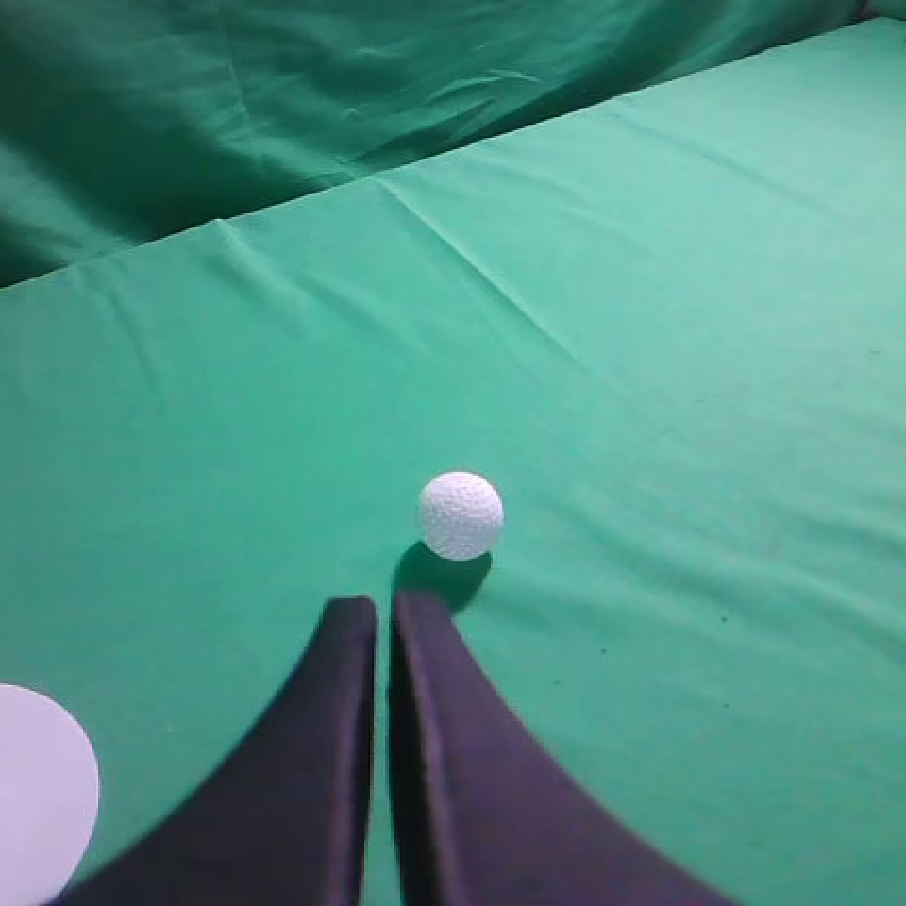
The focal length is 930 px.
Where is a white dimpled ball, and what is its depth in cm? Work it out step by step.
Location: (459, 501)
Endpoints: (461, 472), (461, 559)
Size in pixels = 559 - 472 = 87 px
Physical size: about 3.9 cm
Depth = focal length * physical size / size in pixels = 930 * 3.9 / 87 = 41.7 cm
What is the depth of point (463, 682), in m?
0.09
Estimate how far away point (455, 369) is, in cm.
54.5
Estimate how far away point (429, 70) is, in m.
0.77
